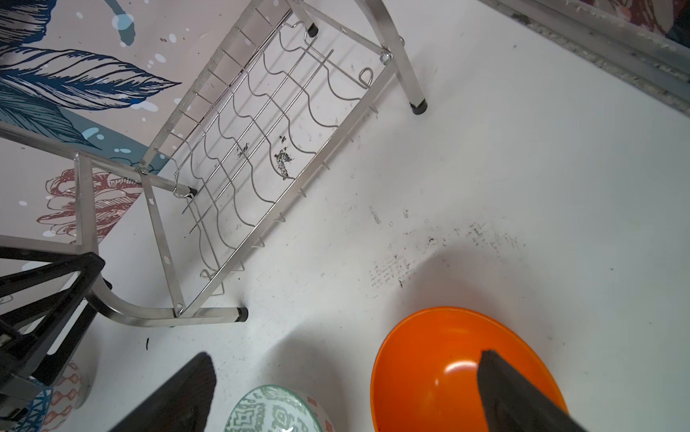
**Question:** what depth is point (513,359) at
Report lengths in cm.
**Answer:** about 16.8 centimetres

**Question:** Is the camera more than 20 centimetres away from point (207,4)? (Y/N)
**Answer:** Y

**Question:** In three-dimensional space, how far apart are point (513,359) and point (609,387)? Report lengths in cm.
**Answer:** about 6.9 centimetres

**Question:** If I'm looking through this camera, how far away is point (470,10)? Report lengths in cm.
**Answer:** about 28.6 centimetres

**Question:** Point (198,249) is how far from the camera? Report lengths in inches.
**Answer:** about 16.2 inches

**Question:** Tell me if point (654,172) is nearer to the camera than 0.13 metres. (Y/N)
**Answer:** N

